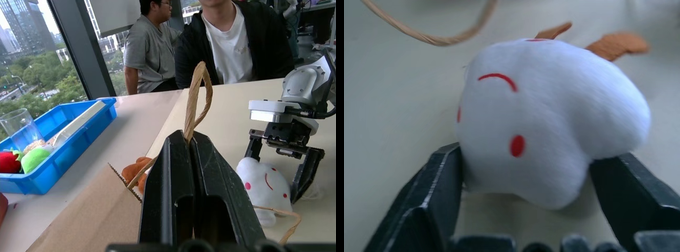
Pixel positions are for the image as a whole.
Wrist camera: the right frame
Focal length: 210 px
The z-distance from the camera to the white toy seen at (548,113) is 7.2 cm.
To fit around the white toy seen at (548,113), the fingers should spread 7.1 cm.
